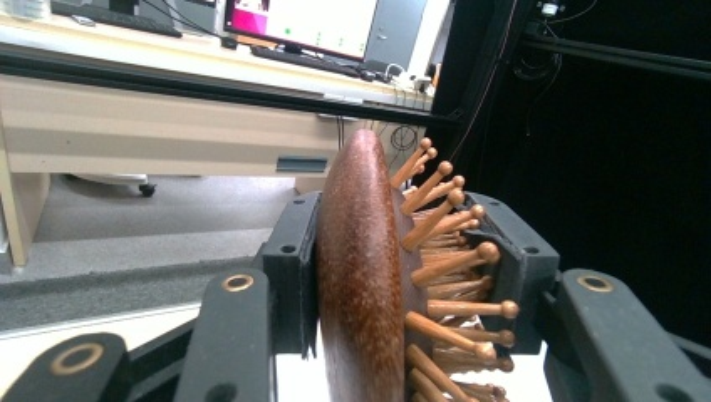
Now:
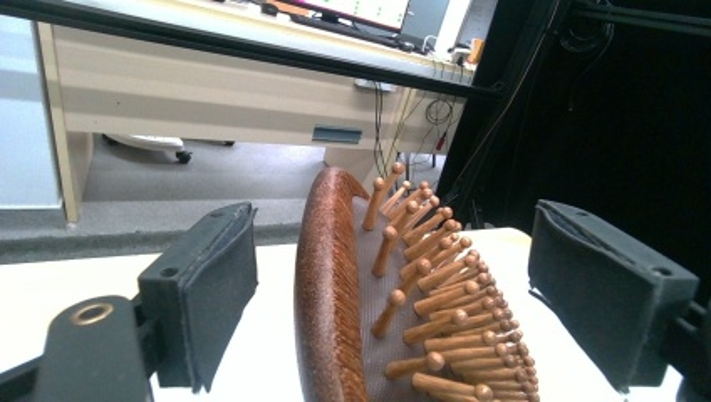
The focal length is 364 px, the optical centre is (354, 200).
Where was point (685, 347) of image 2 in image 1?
on the gripper
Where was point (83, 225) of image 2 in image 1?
[31, 268]
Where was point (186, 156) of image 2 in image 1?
[151, 189]
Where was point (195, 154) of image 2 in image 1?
[160, 186]
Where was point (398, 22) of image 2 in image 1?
[360, 52]
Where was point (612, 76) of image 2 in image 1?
[564, 102]
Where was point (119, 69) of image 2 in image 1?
[69, 108]
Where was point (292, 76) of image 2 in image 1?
[252, 109]
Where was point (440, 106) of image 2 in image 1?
[404, 132]
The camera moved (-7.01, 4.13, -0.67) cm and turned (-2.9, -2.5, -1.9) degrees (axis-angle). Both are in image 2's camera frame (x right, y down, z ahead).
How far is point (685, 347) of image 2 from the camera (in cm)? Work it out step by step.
Match in image 1: it moves with the camera, so can't triangulate
Estimated depth ≈ 6.1 cm
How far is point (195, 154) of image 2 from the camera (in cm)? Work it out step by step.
Match in image 1: (160, 186)
Lens distortion: small
Without the rotation = (160, 186) rotated by (2.9, 2.5, 1.9) degrees = (180, 162)
Disparity in x = 180 − 195 = -15 px
Pixels from centre = 180 − 354 = -174 px
Depth = (focal length × move right − pixels from centre × move ahead) ÷ disparity = (364 × (-7.01) − (-174) × (-0.67)) ÷ (-15) = (-2551.64 − 116.58) ÷ (-15) = -2668.22 ÷ (-15) = 177.9 cm
